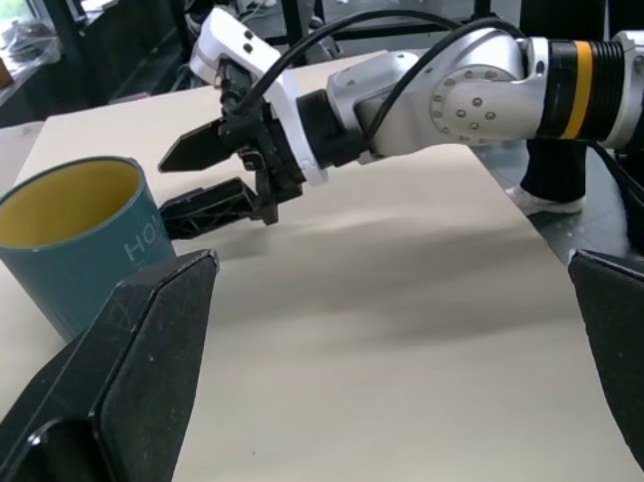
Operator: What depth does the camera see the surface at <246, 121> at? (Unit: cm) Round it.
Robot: roughly 30 centimeters
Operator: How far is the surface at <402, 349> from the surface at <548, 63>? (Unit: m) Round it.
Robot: roughly 0.17 meters
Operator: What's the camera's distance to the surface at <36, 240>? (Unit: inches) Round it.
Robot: roughly 11 inches
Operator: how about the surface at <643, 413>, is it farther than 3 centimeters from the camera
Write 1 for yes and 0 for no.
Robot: 1
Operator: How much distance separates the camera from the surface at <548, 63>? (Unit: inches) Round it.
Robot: roughly 11 inches
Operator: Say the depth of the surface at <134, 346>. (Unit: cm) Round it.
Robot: roughly 7 centimeters
